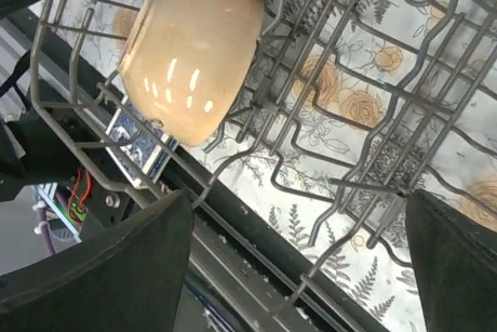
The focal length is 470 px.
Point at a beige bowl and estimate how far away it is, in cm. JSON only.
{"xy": [189, 47], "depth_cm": 27.4}
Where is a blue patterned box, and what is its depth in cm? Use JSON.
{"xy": [142, 153], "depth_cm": 41.0}
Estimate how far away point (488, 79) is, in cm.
27.8
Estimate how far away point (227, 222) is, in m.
0.387
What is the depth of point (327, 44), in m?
0.323
